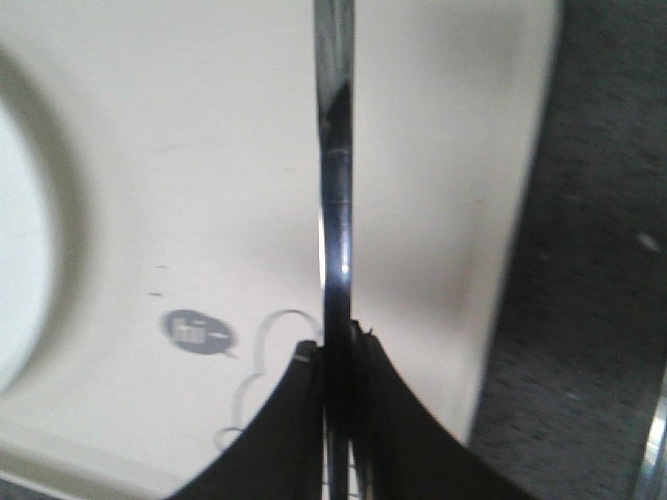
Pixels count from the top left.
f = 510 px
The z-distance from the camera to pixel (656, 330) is 8 in.
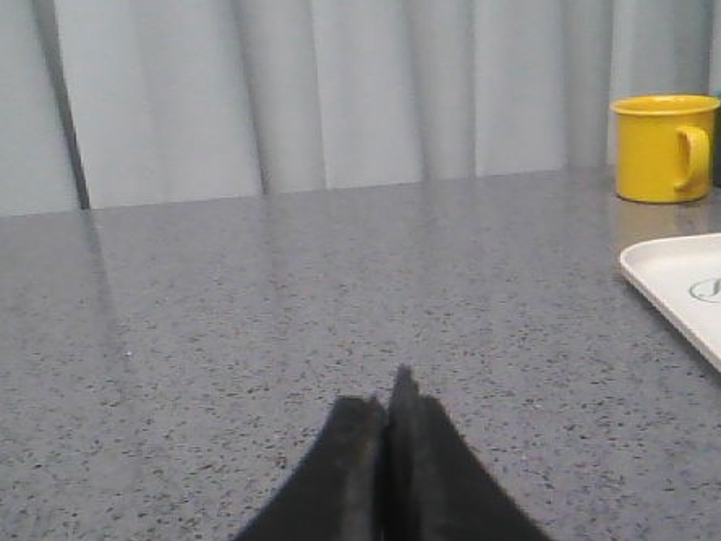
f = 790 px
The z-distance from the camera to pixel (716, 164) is 24 in.
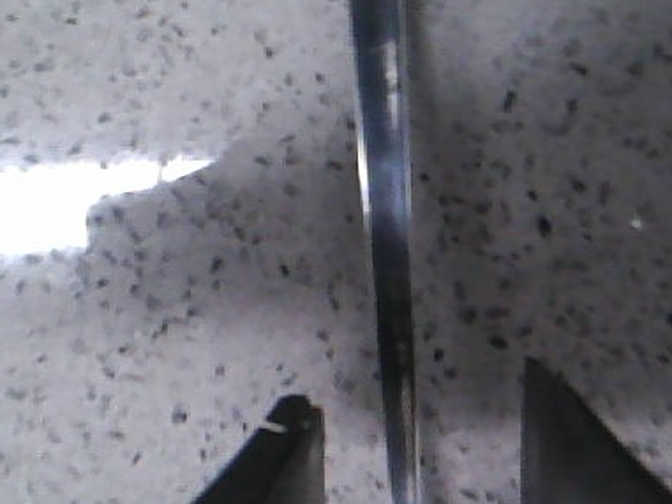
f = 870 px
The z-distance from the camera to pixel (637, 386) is 6 in.
